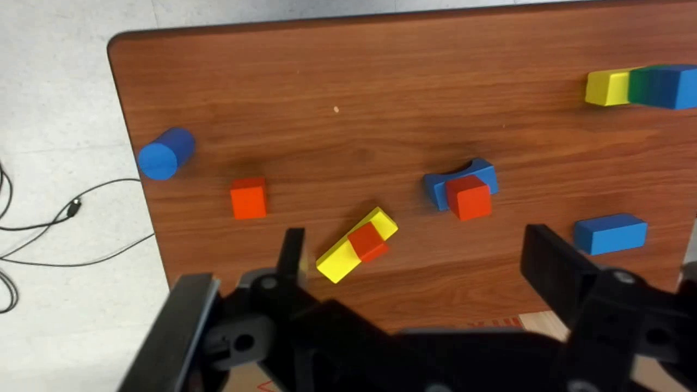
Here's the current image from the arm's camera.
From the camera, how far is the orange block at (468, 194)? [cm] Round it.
36 cm
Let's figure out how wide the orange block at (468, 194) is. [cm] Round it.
4 cm
